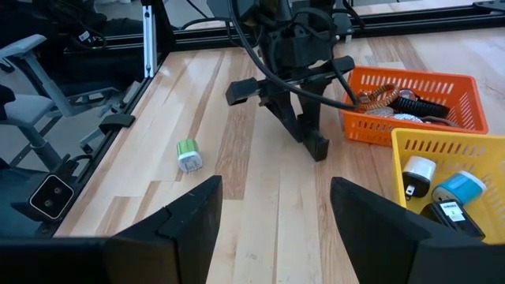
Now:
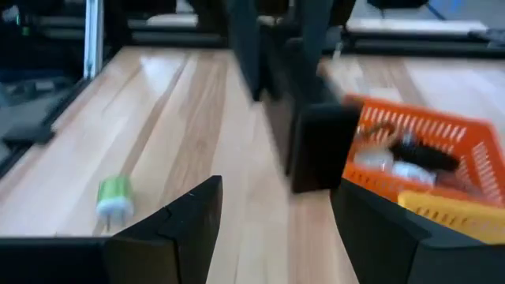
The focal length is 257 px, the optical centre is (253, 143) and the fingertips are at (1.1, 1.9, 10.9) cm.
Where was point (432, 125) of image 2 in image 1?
[426, 84]
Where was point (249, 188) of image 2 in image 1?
[283, 144]
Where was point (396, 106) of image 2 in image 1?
[394, 71]
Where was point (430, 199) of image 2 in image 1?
[416, 132]
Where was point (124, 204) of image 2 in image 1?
[195, 157]
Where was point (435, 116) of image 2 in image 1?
[427, 76]
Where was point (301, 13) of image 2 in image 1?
[307, 7]
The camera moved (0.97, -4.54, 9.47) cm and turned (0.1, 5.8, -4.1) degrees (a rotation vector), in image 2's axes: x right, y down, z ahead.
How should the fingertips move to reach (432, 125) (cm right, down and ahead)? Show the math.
Match in image 1: (426, 84)
Lens distortion: small
Corrected for the turn = (426, 84) rotated by (-0.1, -5.8, 4.1) degrees = (394, 99)
Shift in x = 394 − 432 = -38 px
Pixels from centre = 394 − 253 = 141 px
Depth = (focal length × move right − pixels from centre × move ahead) / shift = (257 × 0.97 − 141 × 9.47) / (-38) = (249.29 − 1335.27) / (-38) = -1085.98 / (-38) = 28.6 cm
Right of the camera ≈ 20.2 cm
Down from the camera ≈ -2.0 cm
From the fingertips = (right, down, depth) − fingertips = (20.2, -2.0, 28.6) − (1.1, 1.9, 10.9) = (19.1, -3.9, 17.7) cm
Between the fingers? no
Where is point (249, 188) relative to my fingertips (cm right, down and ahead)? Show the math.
Match in image 1: (283, 144)
Lens distortion: small
Corrected for the turn = (283, 144) rotated by (-0.1, -5.8, 4.1) degrees = (257, 146)
Shift in y = 146 − 188 = -42 px
Pixels from centre = 146 − 143 = 3 px
Depth = (focal length × move down − pixels from centre × move ahead) / shift = (257 × (-4.54) − 3 × 9.47) / (-42) = (-1166.78 − 28.41) / (-42) = -1195.19 / (-42) = 28.5 cm
Right of the camera = (x − centre x) × depth / focal length = (249 − 253) × 28.5 / 257 = -0.4 cm
Down from the camera = (y − centre y) × depth / focal length = (188 − 143) × 28.5 / 257 = 5.0 cm
From the fingertips = (right, down, depth) − fingertips = (-0.4, 5.0, 28.5) − (1.1, 1.9, 10.9) = (-1.5, 3.1, 17.6) cm
Between the fingers? no
